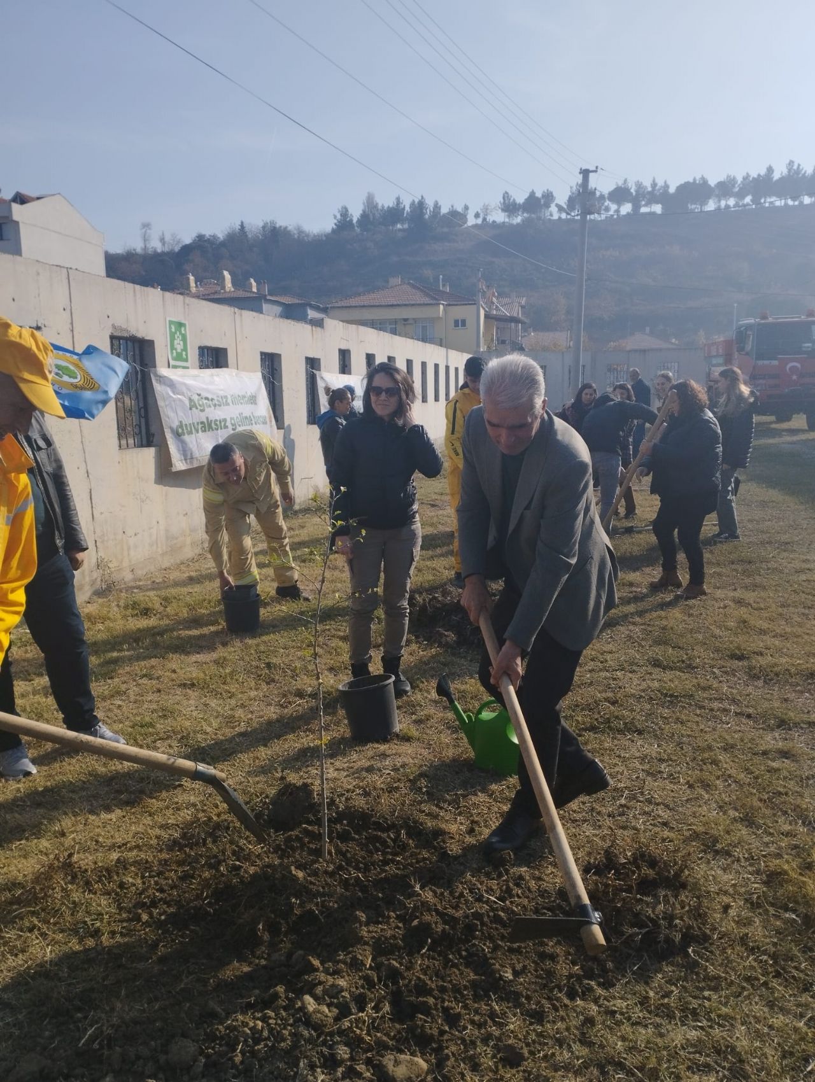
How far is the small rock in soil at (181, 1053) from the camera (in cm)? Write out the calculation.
Edges: (167, 1053), (200, 1053)
Actual span ≈ 9.0 cm
Span in pixels = 200 − 167 = 33 px
Focal length ≈ 790 px
Depth = focal length × actual span ÷ span in pixels = 790 × 9.0 ÷ 33 = 215.5 cm
